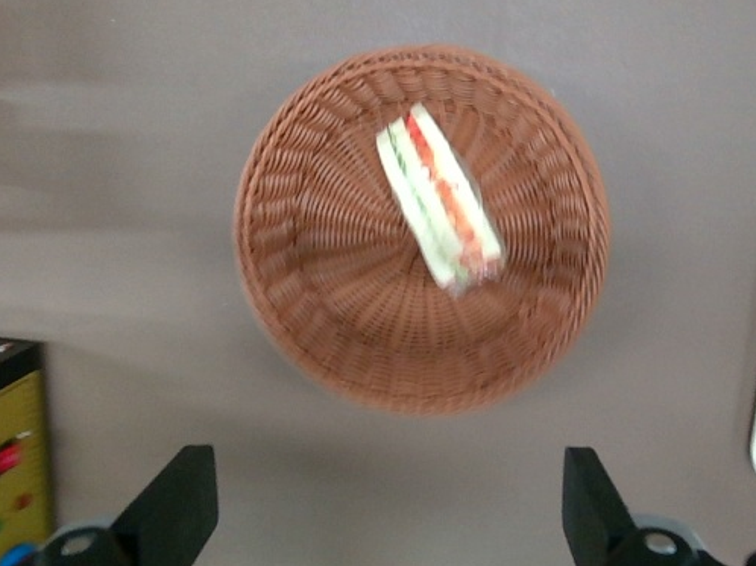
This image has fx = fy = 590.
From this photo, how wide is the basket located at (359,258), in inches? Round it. Around 11 inches across.
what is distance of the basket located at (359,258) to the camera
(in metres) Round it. That's 0.51 metres.
